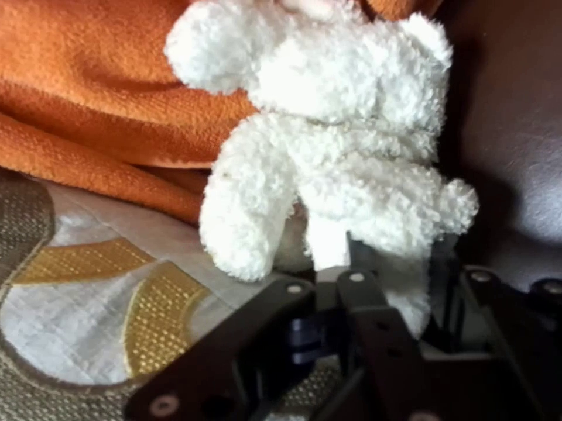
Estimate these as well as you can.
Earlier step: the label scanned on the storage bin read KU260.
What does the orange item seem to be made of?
It seems to be made of soft, fuzzy fabric.

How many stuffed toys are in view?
There is one stuffed toy in view.

Estimate, in the real 3D scene, the distance from the bear located at x=344, y=82 to point x=501, y=73. Give it in m. Reply in plain English.
The straight-line distance between the bear located at x=344, y=82 and point x=501, y=73 is 0.085 metres.

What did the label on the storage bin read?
KU260

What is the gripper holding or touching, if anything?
The gripper appears to be touching a fluffy white plush toy.

